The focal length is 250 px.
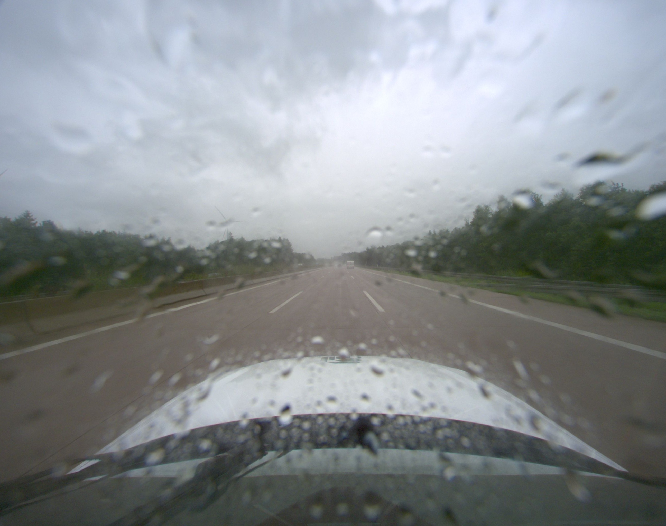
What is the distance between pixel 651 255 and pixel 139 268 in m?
34.3

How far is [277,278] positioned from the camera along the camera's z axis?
26527 mm

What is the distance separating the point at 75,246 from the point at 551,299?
7563 centimetres

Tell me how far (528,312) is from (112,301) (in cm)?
1229

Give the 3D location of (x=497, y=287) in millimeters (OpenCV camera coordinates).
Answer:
(8721, 1413, 13569)

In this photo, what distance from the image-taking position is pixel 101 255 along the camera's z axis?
57.9m

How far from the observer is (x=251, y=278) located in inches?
773

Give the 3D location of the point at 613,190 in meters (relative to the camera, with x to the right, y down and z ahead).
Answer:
(38.77, -9.89, 34.97)

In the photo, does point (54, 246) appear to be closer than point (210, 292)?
No

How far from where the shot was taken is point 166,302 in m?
9.79

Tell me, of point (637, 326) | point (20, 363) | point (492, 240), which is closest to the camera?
point (20, 363)

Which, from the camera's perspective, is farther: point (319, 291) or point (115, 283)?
point (319, 291)

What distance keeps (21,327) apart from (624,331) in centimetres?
1293

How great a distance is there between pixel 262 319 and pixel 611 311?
33.4 ft

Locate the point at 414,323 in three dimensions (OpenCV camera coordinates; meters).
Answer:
(1.91, 1.53, 6.22)

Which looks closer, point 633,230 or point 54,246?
point 633,230

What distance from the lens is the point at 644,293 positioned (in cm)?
701

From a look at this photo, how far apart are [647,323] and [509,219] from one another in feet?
126

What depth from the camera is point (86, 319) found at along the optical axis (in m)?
6.72

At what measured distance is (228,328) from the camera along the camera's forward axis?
19.5 ft

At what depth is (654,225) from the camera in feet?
66.5

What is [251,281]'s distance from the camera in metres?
19.3

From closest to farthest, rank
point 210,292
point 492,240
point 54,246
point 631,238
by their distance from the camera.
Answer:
point 210,292 → point 631,238 → point 492,240 → point 54,246
